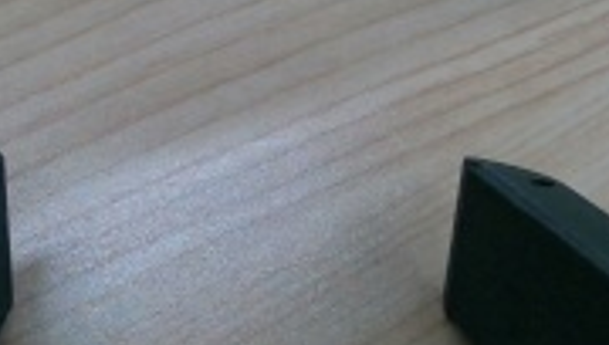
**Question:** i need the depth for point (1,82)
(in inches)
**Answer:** 4.6

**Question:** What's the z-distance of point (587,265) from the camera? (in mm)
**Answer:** 73

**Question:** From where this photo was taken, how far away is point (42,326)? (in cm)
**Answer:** 10.0

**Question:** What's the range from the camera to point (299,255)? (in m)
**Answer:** 0.113

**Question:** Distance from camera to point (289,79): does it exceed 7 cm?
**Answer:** yes

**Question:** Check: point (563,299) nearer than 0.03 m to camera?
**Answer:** no

